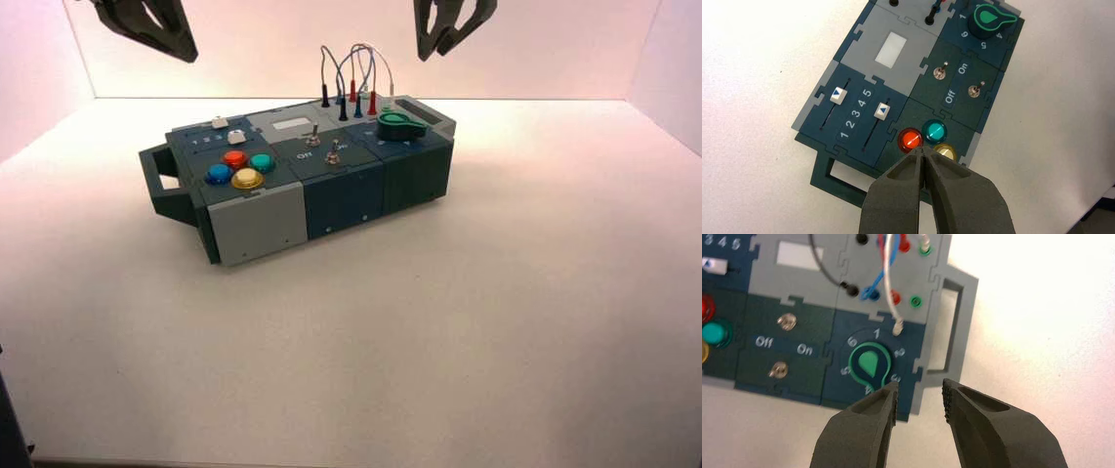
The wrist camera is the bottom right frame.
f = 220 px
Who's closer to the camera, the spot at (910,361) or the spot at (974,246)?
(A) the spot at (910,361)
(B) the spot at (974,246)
(A) the spot at (910,361)
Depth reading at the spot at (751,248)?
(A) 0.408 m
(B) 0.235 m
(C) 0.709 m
(B) 0.235 m
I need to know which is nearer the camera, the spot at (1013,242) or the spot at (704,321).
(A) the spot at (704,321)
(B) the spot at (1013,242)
(A) the spot at (704,321)
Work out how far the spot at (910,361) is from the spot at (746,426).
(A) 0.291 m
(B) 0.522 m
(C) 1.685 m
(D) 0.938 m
(A) 0.291 m
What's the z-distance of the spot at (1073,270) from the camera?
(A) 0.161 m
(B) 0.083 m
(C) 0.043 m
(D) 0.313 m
(D) 0.313 m
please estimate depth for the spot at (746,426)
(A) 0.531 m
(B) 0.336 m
(B) 0.336 m
